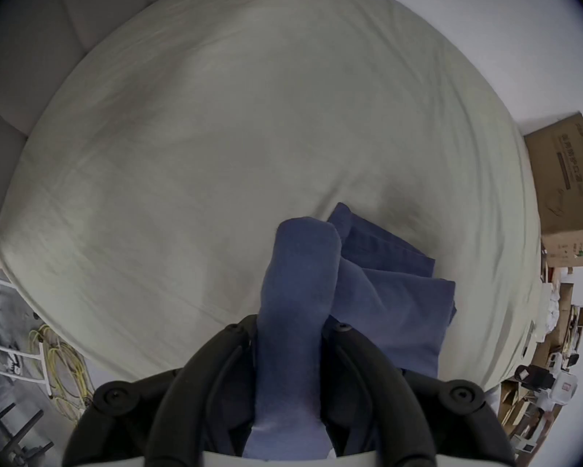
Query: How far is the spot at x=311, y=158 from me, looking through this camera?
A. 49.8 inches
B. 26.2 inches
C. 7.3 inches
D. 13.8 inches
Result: C
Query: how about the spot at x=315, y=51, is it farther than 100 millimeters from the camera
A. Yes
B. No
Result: A
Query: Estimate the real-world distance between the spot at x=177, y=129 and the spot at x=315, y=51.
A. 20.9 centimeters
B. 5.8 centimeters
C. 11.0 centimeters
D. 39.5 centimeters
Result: A
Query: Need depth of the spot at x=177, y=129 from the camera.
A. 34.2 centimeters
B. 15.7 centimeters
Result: B
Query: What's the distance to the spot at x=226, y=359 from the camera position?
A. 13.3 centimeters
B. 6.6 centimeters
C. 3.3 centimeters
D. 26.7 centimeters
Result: B
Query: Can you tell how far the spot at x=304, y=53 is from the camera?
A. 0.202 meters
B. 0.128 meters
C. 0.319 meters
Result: A
